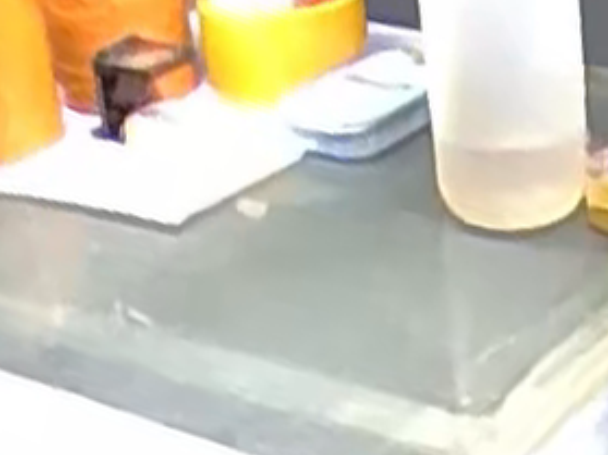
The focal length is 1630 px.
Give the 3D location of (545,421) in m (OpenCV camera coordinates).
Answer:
(0.094, 0.075, 0.626)

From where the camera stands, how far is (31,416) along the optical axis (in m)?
0.731

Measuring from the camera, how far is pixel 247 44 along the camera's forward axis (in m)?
1.056

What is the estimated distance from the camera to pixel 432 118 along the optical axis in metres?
0.844

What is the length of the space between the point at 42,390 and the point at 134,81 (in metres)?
0.296

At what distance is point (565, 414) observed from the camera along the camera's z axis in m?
0.618

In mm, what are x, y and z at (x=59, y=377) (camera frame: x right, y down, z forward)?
(-103, 64, 710)

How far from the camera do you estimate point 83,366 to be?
71.1 centimetres

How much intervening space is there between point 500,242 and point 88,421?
213 mm

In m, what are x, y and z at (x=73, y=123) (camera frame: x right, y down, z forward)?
(-0.139, -0.063, 1.019)

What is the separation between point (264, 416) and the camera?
26.11 inches

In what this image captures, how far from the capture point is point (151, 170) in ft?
3.257

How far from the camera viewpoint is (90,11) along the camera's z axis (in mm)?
989

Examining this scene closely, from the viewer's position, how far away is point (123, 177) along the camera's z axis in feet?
3.301

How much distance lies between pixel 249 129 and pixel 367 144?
0.088 metres
